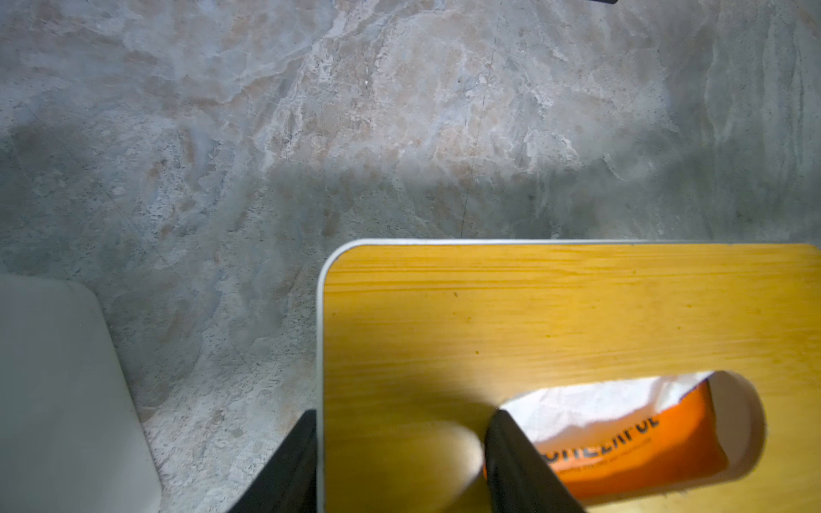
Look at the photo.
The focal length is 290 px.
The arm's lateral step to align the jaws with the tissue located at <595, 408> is 67 millimeters to the right.
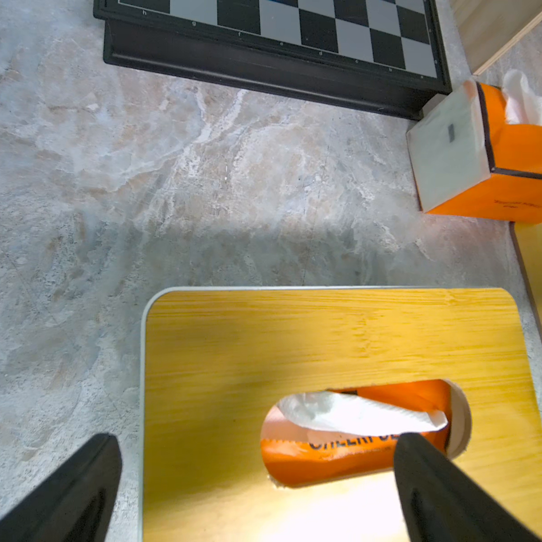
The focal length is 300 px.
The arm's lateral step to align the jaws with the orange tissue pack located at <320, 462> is 30 millimeters to the right.
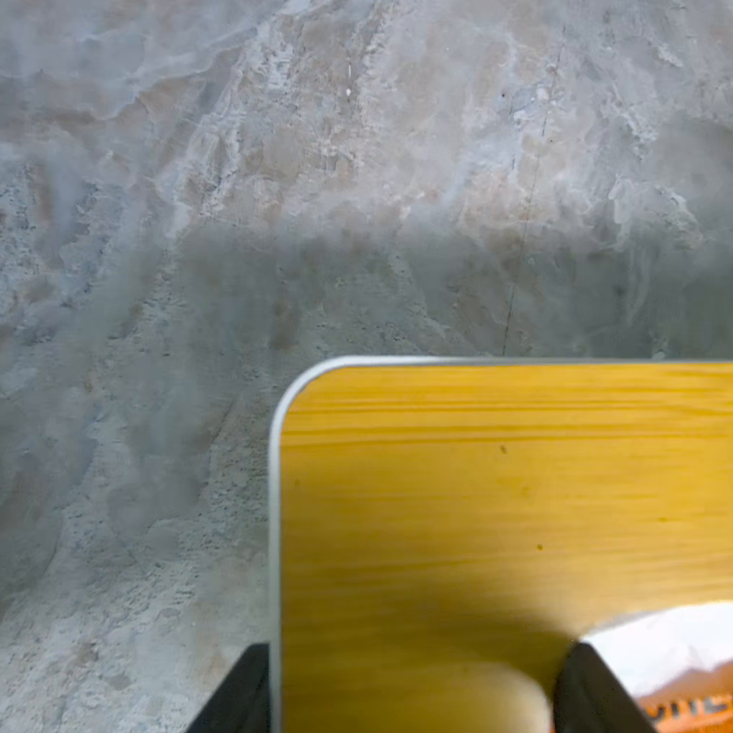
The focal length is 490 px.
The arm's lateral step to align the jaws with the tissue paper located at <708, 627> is 60 millimeters to the right.
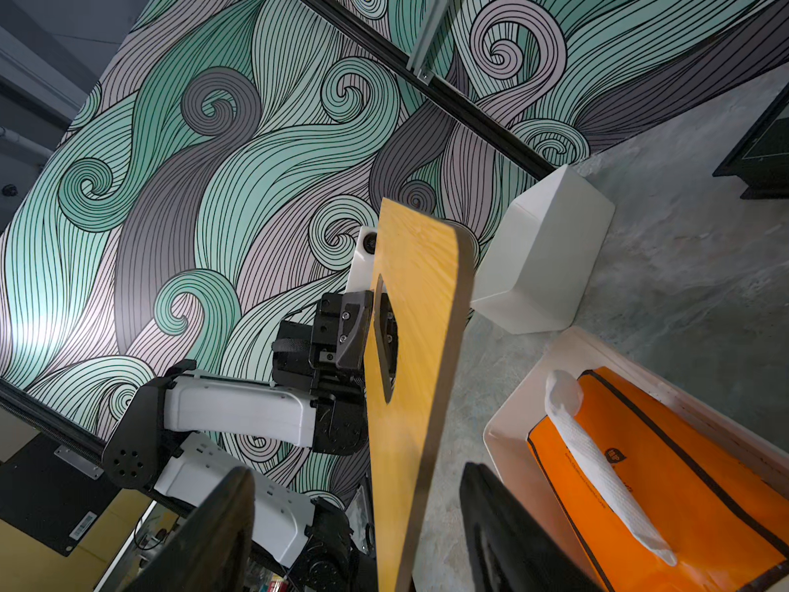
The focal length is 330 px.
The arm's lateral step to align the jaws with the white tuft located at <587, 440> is 146 millimeters to the right.
